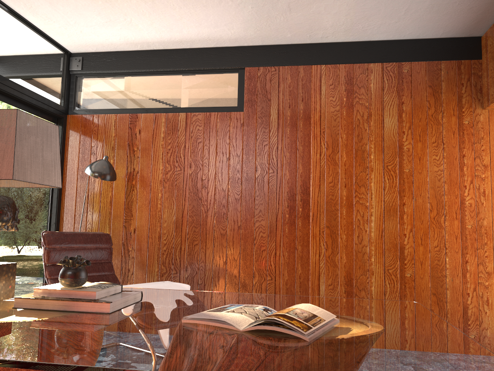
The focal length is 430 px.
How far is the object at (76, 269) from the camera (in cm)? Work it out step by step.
Edges: (57, 264), (91, 264)
Real span ≈ 12.7 cm
Apparent span = 91 - 57 = 34 px
Distance from the camera = focal length · real span / apparent span = 430 · 12.7 / 34 = 160.6 cm
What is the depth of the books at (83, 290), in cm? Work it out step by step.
Edges: (33, 290), (121, 290)
Real span ≈ 33.0 cm
Apparent span = 121 - 33 = 88 px
Distance from the camera = focal length · real span / apparent span = 430 · 33.0 / 88 = 161.2 cm
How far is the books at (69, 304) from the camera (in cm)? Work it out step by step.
Edges: (13, 304), (140, 301)
Real span ≈ 48.0 cm
Apparent span = √((140 - 13)² + (304 - 301)²) = 127 px
Distance from the camera = focal length · real span / apparent span = 430 · 48.0 / 127 = 162.5 cm
